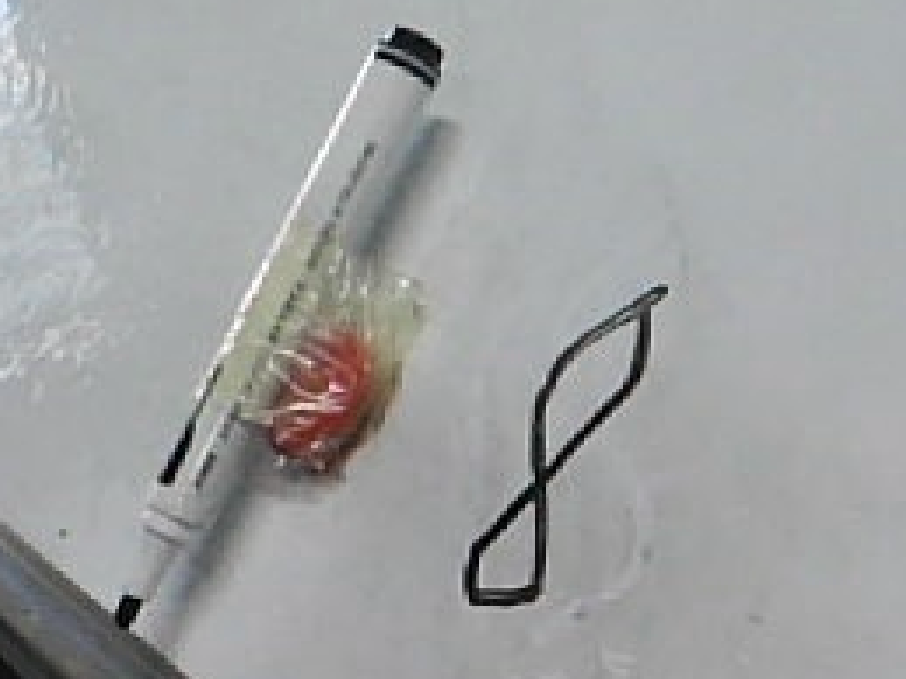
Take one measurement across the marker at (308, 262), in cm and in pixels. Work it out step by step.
Actual size ≈ 14.5 cm
Endpoints: (125, 623), (423, 36)
Apparent size = √((423 − 125)² + (623 − 36)²) = 658 px
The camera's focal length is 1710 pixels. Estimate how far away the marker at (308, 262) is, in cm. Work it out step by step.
Distance from the camera = focal length × actual size / apparent size = 1710 × 14.5 / 658 = 37.7 cm
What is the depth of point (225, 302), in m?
0.410
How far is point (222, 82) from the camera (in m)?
0.445
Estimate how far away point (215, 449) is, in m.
0.381
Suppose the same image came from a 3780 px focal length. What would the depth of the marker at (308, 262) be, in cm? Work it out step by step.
Distance from the camera = focal length × actual size / apparent size = 3780 × 14.5 / 658 = 83.3 cm
